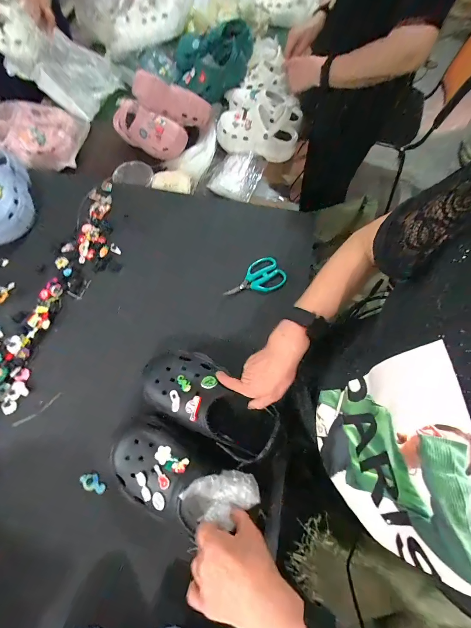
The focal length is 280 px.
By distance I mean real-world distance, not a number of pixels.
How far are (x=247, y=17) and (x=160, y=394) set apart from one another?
1.97 m

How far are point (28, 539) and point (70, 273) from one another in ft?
1.65

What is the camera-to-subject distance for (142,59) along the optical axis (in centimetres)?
107.7

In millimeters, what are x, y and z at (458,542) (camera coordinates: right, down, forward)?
(148, 151, 184)

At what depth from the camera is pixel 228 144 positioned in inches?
39.16

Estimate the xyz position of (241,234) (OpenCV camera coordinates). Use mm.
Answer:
(17, -235, 819)

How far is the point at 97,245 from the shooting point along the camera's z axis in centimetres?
67.6

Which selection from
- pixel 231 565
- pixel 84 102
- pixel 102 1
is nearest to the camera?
pixel 231 565

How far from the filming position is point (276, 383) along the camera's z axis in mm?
394

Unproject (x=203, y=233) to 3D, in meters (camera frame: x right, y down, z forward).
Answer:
(-0.087, -0.222, 0.768)

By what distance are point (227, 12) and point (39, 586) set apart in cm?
198.2

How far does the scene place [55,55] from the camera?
0.98 meters

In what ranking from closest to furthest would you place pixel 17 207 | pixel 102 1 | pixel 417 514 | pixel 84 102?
pixel 417 514, pixel 17 207, pixel 84 102, pixel 102 1

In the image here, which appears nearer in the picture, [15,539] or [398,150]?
[15,539]

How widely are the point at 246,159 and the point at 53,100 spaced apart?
0.79 meters

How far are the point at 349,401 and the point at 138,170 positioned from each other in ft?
2.84

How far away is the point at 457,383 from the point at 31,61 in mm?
1465

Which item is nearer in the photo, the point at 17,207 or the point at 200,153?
the point at 17,207

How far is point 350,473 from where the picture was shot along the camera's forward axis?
0.30m

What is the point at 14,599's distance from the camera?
1.376ft

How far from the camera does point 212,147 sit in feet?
3.41

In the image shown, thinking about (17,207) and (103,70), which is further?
(103,70)

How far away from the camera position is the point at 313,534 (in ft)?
1.72
